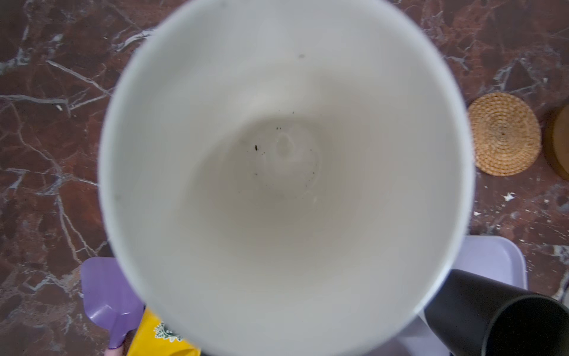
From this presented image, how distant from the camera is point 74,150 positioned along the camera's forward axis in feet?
0.86

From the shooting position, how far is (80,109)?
0.27 m

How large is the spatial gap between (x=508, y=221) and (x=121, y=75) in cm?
55.1

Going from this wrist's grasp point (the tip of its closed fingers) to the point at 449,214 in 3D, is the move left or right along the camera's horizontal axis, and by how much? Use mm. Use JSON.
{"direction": "right", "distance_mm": 40}

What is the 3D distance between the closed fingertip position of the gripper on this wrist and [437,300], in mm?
203

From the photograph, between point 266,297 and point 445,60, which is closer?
point 266,297

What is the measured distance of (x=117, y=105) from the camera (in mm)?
43

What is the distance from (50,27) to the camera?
0.891ft

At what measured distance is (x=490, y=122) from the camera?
0.886 ft

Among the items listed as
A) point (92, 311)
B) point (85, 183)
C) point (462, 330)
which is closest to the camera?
point (462, 330)

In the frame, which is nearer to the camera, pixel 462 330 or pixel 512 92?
pixel 462 330

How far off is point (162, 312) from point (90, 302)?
0.29m

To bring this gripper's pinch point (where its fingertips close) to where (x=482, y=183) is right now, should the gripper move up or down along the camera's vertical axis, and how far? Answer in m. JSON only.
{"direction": "up", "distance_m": 0.043}

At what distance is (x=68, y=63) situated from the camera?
0.27 metres

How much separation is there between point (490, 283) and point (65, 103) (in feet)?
1.70

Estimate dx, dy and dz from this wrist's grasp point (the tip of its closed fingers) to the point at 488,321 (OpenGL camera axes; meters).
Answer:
(0.158, -0.053, -0.059)

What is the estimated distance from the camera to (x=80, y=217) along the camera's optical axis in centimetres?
25.6

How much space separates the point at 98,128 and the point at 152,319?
0.769 ft

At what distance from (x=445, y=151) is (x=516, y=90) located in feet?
1.26

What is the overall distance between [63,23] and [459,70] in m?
0.55

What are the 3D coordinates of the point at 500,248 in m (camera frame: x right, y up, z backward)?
(0.280, -0.086, -0.258)

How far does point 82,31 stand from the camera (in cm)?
27.2

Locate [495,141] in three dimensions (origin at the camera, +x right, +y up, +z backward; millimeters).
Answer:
(285, 44, -269)

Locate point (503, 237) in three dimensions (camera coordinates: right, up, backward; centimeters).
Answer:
(29.3, -7.4, -26.5)

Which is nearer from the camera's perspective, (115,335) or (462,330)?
(462,330)

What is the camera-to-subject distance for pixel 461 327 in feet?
0.56

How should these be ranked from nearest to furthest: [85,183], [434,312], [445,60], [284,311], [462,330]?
[284,311] < [462,330] < [434,312] < [85,183] < [445,60]
